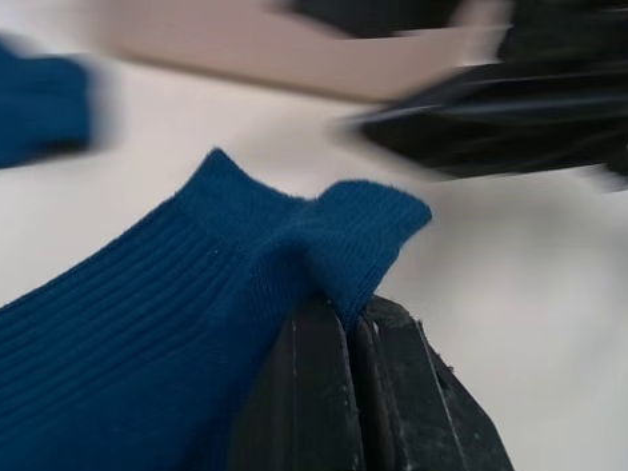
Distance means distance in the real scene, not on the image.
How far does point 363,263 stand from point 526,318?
0.466ft

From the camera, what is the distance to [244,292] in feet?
0.324

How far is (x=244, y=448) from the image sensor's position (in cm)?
6.1

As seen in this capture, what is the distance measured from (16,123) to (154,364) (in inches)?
6.02

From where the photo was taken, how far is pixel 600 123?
14.1 centimetres

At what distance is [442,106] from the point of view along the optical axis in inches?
4.80

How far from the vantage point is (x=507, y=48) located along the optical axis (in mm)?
176

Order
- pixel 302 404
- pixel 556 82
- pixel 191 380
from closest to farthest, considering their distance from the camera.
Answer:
pixel 302 404 < pixel 191 380 < pixel 556 82

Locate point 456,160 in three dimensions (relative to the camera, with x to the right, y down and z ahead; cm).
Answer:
(3.6, -1.9, 13.6)

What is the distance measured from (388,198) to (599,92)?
71mm

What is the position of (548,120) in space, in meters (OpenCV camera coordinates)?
(0.057, -0.028, 0.132)

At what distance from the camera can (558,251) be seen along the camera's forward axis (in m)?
0.242

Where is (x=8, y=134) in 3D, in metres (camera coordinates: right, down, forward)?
(-0.122, -0.041, 0.207)

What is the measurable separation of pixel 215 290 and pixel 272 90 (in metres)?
0.197

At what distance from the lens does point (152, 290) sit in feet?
0.402

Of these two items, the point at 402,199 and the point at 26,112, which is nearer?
the point at 402,199

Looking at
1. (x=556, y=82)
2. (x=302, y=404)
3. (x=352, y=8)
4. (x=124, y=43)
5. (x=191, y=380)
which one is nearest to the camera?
(x=302, y=404)

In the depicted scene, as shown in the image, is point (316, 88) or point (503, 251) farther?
point (316, 88)

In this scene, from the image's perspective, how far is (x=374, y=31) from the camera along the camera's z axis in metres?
0.195

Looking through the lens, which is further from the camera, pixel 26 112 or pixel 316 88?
pixel 316 88

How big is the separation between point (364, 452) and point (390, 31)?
16.7 cm

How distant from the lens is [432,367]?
0.227 ft

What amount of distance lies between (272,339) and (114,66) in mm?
226
